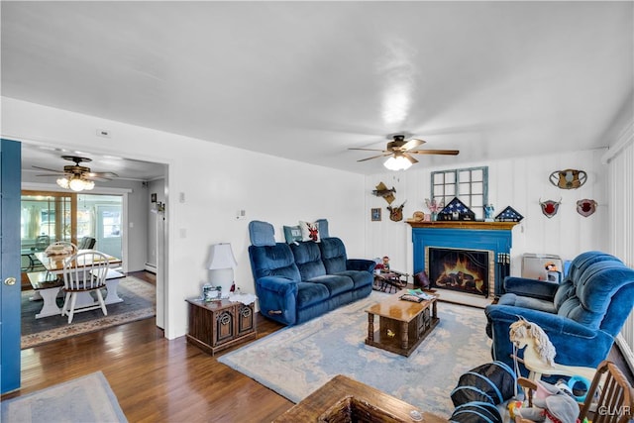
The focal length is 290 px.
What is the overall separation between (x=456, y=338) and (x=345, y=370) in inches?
62.7

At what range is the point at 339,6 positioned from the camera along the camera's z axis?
4.53 feet

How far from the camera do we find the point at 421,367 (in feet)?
9.27

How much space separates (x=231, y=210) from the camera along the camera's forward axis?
13.6ft

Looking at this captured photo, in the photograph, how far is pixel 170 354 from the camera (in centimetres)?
313

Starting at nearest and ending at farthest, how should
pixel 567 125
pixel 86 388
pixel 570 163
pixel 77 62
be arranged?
pixel 77 62, pixel 86 388, pixel 567 125, pixel 570 163

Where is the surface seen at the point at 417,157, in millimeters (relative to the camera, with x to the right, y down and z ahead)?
(1741, -943, 4961)

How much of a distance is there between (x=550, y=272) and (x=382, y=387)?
3556mm

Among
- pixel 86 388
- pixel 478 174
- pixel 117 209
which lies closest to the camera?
pixel 86 388

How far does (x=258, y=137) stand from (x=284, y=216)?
5.58ft

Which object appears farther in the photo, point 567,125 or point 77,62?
point 567,125

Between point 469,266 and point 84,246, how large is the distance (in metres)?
8.45

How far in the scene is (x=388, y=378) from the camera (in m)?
2.62

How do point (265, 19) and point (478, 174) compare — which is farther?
point (478, 174)

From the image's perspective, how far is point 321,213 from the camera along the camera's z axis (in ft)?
19.1

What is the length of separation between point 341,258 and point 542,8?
4568 mm

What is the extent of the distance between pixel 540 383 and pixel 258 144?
12.2 feet

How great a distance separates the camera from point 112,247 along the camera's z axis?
870 centimetres

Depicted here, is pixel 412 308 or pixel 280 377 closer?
pixel 280 377

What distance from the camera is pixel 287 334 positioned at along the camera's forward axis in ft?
11.7

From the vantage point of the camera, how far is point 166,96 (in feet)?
8.03

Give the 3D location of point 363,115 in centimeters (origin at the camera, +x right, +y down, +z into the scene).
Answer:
(46, -96, 286)

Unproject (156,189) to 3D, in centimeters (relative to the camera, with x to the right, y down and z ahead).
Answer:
(-415, -56, 739)
